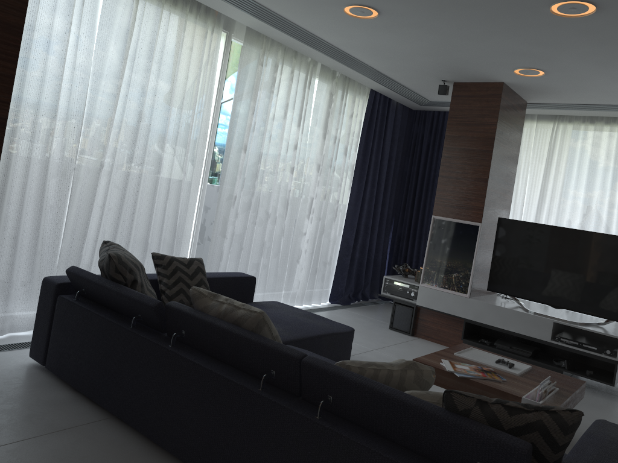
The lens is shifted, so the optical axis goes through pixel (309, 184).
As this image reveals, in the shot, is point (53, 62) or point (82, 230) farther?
point (82, 230)

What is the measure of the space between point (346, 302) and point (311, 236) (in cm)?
111

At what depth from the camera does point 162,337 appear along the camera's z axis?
2477 mm

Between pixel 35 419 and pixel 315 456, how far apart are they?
4.61 feet

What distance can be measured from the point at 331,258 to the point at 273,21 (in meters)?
2.86

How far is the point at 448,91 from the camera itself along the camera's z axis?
17.6 feet

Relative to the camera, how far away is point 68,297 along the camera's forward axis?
2903mm

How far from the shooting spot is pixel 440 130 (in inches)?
270

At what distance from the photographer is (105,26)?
12.1ft

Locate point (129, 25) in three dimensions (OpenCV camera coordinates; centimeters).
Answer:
(-127, -113, 377)

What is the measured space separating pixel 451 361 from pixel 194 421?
1.68 meters

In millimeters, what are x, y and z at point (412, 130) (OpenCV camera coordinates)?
(1378, -713, 7098)

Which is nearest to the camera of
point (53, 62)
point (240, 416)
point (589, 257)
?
point (240, 416)

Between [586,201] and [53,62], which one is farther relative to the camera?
[586,201]

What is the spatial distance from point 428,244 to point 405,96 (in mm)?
1969

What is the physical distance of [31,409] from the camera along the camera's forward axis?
2499 millimetres

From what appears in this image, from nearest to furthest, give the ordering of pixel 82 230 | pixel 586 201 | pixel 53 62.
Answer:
pixel 53 62, pixel 82 230, pixel 586 201

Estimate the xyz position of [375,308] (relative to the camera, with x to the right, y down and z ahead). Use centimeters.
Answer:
(80, 149, 636)

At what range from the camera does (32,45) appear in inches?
132

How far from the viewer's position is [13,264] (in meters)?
3.37

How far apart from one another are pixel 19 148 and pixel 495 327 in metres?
4.04

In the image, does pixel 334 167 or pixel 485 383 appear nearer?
pixel 485 383

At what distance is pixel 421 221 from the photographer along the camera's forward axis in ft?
22.5
